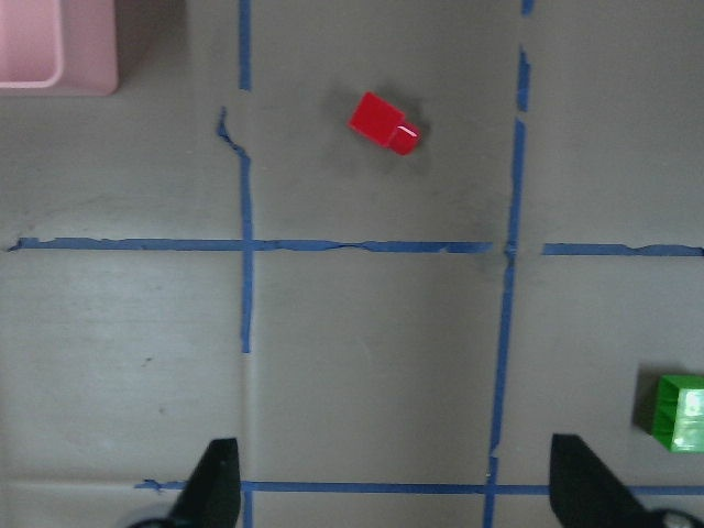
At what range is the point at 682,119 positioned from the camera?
0.445 m

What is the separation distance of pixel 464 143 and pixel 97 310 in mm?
370

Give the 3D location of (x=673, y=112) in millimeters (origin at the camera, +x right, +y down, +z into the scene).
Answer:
(278, -132, 444)

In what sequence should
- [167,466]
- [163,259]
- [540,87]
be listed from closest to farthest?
[540,87] → [163,259] → [167,466]

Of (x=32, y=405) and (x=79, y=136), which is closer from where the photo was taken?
(x=79, y=136)

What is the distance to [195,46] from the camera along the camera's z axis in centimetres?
43.6

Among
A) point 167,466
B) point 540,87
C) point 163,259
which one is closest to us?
point 540,87

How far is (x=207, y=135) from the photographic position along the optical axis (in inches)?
17.67

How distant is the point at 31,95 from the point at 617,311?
0.555 meters

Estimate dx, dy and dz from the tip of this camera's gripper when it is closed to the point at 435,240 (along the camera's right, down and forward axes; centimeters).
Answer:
(6.2, -7.9, 30.4)

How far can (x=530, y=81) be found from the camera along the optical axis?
44.0 cm

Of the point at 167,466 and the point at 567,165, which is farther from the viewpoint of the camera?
the point at 167,466

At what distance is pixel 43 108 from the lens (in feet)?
1.462

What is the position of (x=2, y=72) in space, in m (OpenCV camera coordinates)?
(-0.304, -0.166, 0.439)

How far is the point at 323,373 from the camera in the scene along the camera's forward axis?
0.487 meters

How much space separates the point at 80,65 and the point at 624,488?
414mm

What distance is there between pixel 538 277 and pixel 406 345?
0.448 feet

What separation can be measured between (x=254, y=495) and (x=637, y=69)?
0.530m

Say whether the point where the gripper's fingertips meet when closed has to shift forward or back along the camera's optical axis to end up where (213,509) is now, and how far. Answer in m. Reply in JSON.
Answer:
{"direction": "back", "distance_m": 0.040}

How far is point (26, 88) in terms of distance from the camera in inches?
13.58

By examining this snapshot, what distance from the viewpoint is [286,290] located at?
473mm

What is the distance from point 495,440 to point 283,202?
0.306 meters

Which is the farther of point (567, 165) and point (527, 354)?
point (527, 354)

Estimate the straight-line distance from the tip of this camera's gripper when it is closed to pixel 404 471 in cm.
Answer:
37.6

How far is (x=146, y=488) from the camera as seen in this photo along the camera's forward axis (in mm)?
510

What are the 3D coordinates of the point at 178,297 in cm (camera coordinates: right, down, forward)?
(-16.3, 3.1, 47.5)

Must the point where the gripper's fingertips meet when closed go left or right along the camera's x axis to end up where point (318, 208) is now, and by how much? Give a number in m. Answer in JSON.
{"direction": "left", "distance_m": 0.044}
